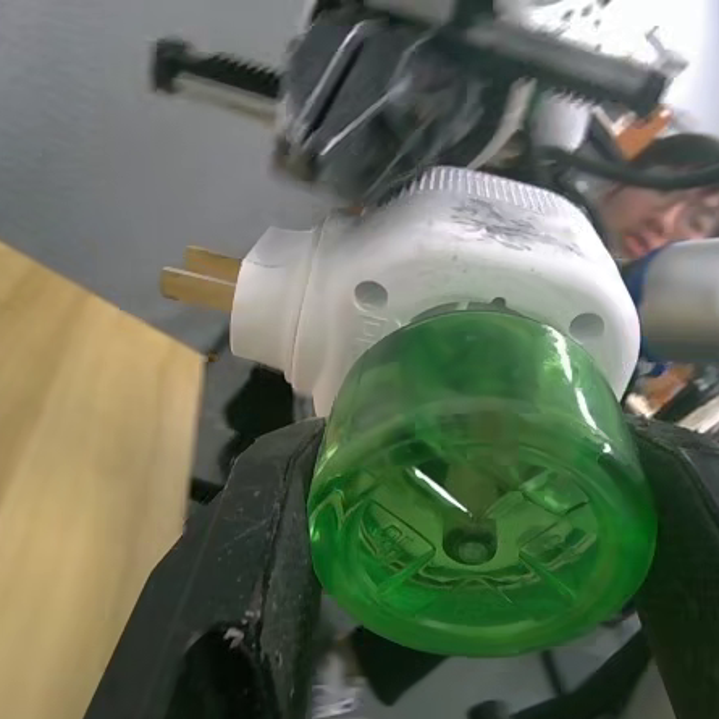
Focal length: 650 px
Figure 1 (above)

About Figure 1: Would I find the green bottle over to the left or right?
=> right
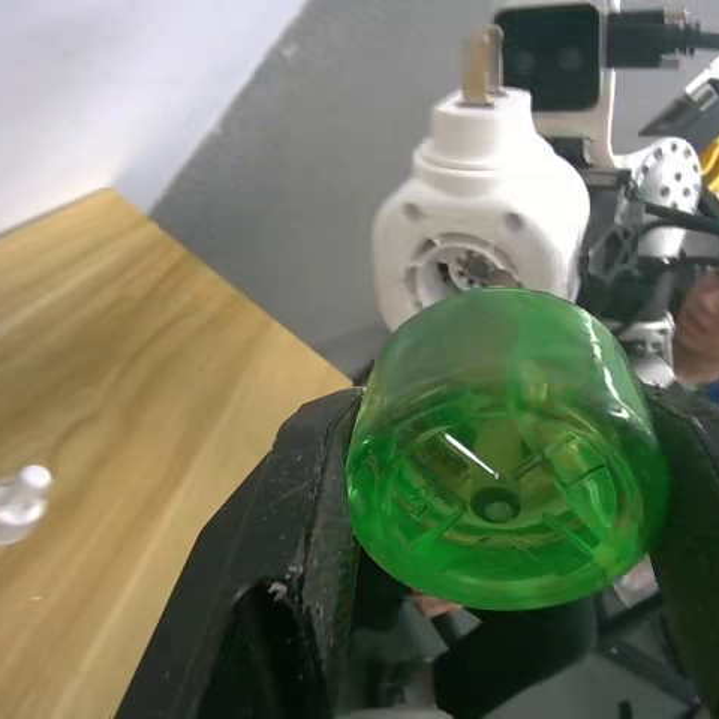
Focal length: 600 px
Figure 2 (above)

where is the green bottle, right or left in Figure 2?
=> right
